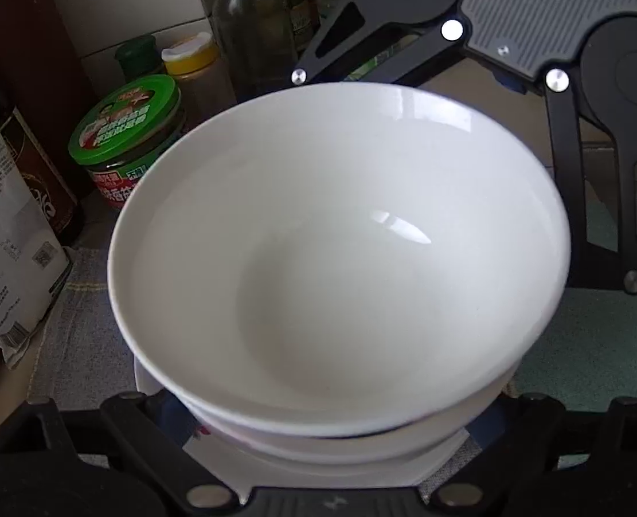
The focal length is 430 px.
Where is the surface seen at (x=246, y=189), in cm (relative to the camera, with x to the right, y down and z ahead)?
(-2.2, -2.1, 13.1)

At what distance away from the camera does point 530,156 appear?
9.4 centimetres

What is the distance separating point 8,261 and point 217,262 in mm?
227

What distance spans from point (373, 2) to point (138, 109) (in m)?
0.23

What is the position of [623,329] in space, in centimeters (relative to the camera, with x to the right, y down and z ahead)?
(16.7, 3.8, 19.0)

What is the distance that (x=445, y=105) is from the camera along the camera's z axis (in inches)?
4.47

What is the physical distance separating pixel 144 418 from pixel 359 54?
136 millimetres

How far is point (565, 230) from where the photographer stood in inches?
3.18

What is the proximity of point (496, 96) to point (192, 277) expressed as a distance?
34.3 cm

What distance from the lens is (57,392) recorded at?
0.24 m

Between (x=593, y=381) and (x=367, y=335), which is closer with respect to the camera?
(x=367, y=335)

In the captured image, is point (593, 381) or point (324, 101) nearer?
point (324, 101)

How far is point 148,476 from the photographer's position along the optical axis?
66 millimetres

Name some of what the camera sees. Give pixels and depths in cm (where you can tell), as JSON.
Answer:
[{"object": "plain white bowl", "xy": [340, 251], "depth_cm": 13.5}, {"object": "knife block", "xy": [13, 34], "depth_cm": 25.4}, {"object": "white dish", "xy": [282, 469]}, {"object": "green-lidded jar", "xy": [128, 143], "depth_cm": 27.7}]

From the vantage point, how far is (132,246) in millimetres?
104

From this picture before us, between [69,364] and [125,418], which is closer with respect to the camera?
[125,418]

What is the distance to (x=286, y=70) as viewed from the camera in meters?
0.38

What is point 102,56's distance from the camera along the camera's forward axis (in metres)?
0.36
